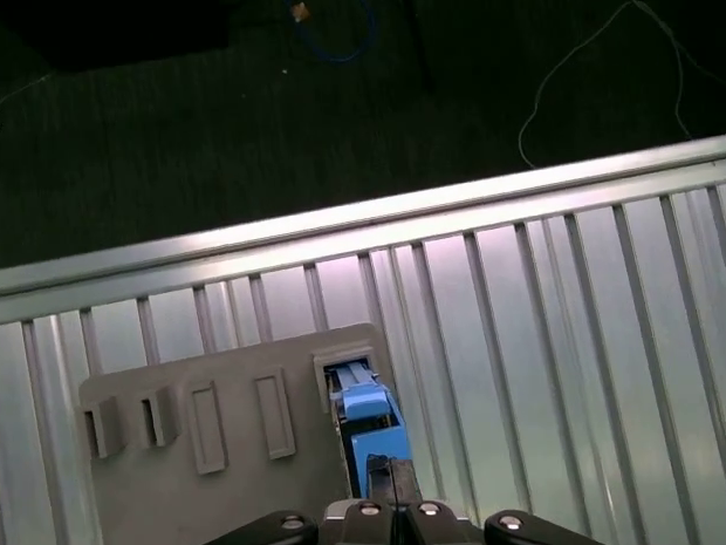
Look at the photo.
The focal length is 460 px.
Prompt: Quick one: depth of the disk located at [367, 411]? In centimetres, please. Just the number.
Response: 18.1

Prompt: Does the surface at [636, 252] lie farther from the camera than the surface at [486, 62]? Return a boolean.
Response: False

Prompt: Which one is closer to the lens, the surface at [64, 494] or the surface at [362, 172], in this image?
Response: surface at [64, 494]

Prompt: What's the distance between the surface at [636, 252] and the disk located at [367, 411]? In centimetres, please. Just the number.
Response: 27.8

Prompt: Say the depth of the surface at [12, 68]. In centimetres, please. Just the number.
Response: 111.4

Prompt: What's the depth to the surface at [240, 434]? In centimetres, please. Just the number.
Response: 31.0

